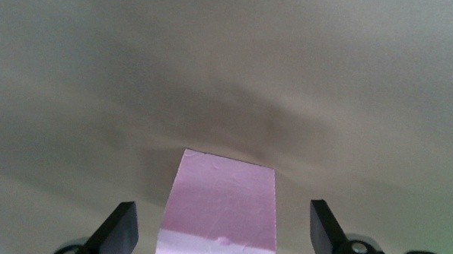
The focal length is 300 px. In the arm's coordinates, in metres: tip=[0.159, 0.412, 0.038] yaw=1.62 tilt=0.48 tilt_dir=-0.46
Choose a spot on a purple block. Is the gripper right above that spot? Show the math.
Purple block: pixel (217, 233)
Spot straight below the gripper: (224, 204)
Error right in the image ≈ 0.002 m
Error up in the image ≈ 0.001 m
Image right, in the arm's axes = (cos(yaw), sin(yaw)) = (cos(1.62), sin(1.62)) = (-0.049, 0.999)
Image up, in the arm's axes = (-sin(yaw), cos(yaw)) = (-0.999, -0.049)
Move = error right × image right + error up × image up = 0.002 × (-0.049, 0.999) + 0.001 × (-0.999, -0.049) = (-0.001, 0.002) m
Goal = tip + move = (0.159, 0.412) + (-0.001, 0.002) = (0.158, 0.414) m
Length of the move = √((-0.001)² + 0.002²) = 0.002 m
Lined up (within 0.02 m)? 0.002 < 0.02, so yes
